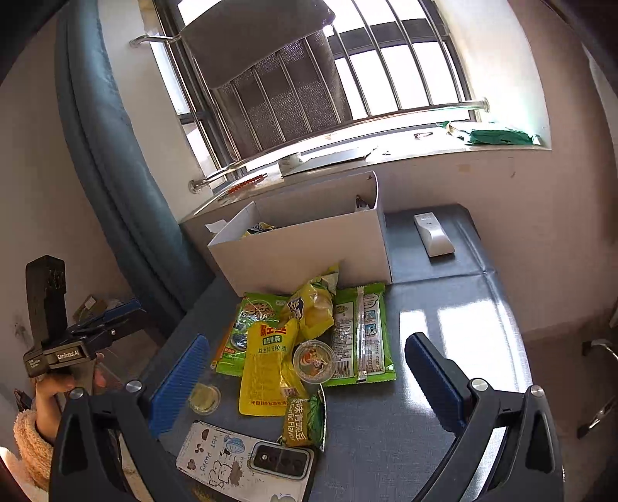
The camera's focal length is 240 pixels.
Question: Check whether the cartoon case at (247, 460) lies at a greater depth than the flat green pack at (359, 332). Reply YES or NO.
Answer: NO

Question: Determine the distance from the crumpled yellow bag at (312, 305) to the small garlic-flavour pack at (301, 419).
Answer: Best guess: 13.0 centimetres.

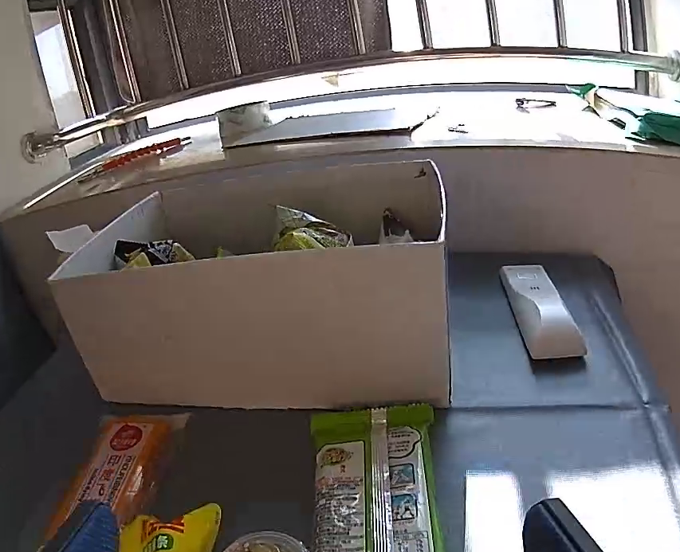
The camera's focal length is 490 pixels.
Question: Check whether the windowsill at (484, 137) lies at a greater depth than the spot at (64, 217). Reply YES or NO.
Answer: NO

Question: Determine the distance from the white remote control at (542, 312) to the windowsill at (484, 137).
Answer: Best guess: 25.6 centimetres.

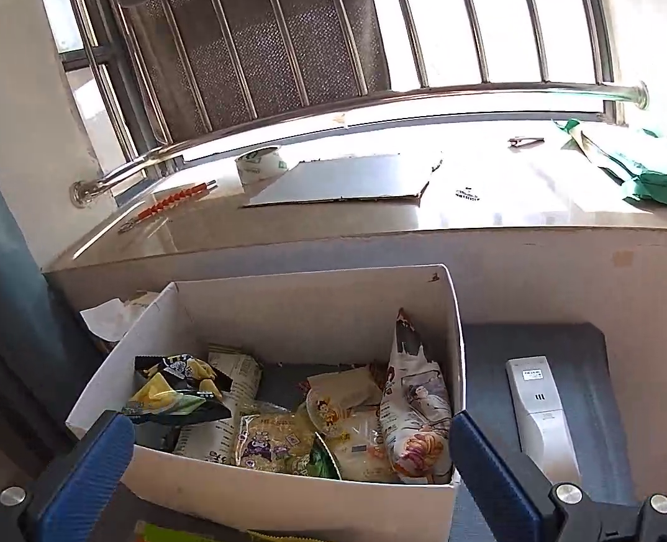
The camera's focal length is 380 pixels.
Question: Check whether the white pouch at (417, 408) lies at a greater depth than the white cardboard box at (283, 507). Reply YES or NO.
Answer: YES

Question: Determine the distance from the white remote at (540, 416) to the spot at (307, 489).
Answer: Best guess: 21.3 centimetres.

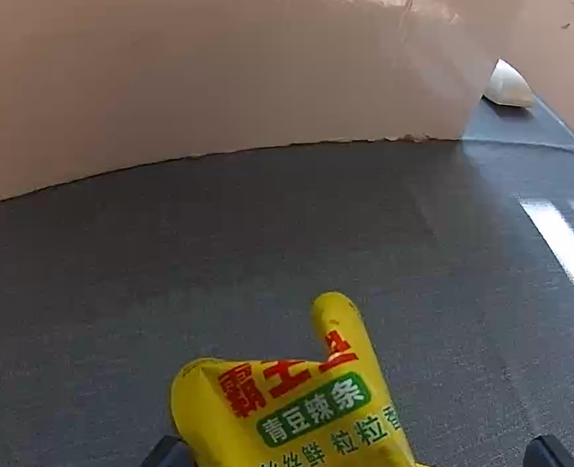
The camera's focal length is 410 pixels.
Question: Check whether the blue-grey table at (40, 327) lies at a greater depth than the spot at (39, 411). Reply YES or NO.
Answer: YES

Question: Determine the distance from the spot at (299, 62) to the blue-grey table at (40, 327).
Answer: Best guess: 15.5 centimetres.

